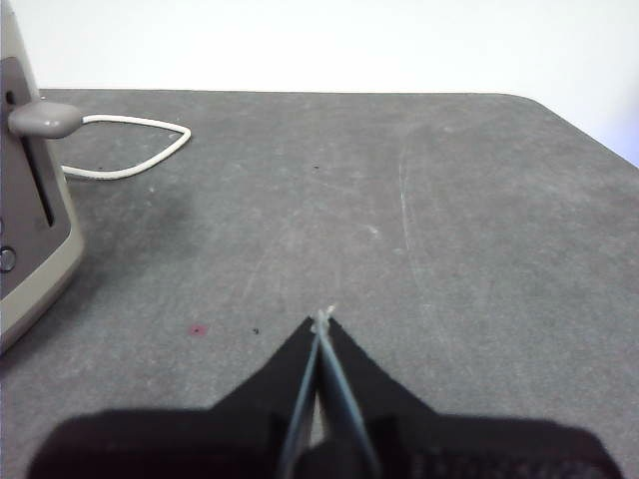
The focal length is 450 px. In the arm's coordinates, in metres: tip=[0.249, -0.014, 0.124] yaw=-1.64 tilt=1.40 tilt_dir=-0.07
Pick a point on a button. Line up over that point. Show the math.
Button: pixel (44, 118)
Where the gripper would land: below the picture
Offset right in the picture ≈ -0.145 m
Offset up in the picture ≈ 0.127 m
Picture right, in the arm's axes = (cos(yaw), sin(yaw)) = (cos(-1.64), sin(-1.64)) = (-0.069, -0.998)
Picture up, in the arm's axes = (-sin(yaw), cos(yaw)) = (0.998, -0.069)
Move = offset right * picture right + offset up * picture up = -0.145 * (-0.069, -0.998) + 0.127 * (0.998, -0.069) = (0.137, 0.136) m
Goal = tip + move = (0.249, -0.014) + (0.137, 0.136) = (0.386, 0.122) m
Length of the move = sqrt(0.137^2 + 0.136^2) = 0.193 m
Lined up already (within 0.02 m)? 0.193 >= 0.02, so no
